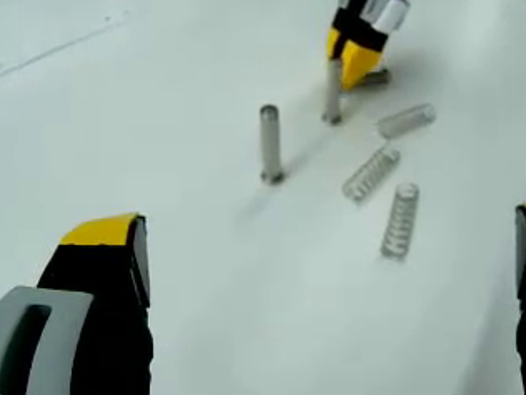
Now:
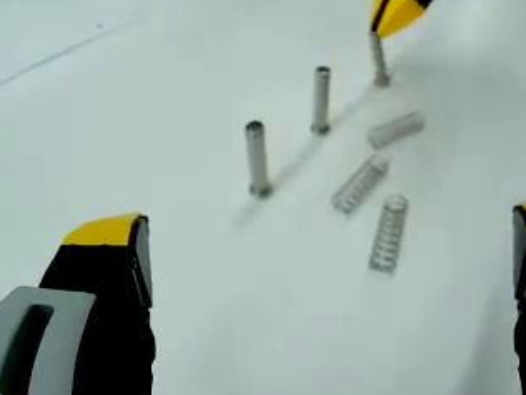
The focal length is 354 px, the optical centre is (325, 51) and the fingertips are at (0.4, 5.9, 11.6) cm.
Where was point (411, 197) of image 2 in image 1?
[423, 186]
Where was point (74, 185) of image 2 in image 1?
[77, 177]
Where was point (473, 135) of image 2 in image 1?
[482, 129]
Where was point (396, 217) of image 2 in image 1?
[408, 205]
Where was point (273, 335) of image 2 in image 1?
[281, 324]
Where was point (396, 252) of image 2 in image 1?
[407, 238]
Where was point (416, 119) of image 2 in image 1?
[427, 111]
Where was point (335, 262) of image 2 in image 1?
[343, 253]
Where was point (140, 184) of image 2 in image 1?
[147, 174]
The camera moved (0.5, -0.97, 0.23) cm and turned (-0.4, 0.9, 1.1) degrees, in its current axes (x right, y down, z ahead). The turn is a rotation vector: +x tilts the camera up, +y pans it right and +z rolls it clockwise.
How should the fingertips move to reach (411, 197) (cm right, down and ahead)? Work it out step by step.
Match in image 1: (423, 186)
Lens distortion: too large to triangulate
Estimated depth ≈ 22.9 cm
Right of the camera ≈ 6.1 cm
Down from the camera ≈ 10.2 cm
From the fingertips = (right, down, depth) - fingertips = (6.1, 10.2, 22.9) - (0.4, 5.9, 11.6) = (5.7, 4.3, 11.3) cm
Is that point where the fingertips would close? no
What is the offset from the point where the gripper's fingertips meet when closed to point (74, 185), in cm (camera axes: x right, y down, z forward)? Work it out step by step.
Match in image 1: (77, 177)
Lens distortion: too large to triangulate
Estimated depth ≈ 20.4 cm
Right of the camera ≈ -19.1 cm
Down from the camera ≈ 10.2 cm
From the fingertips = (right, down, depth) - fingertips = (-19.1, 10.2, 20.4) - (0.4, 5.9, 11.6) = (-19.5, 4.3, 8.8) cm
Is that point where the fingertips would close? no
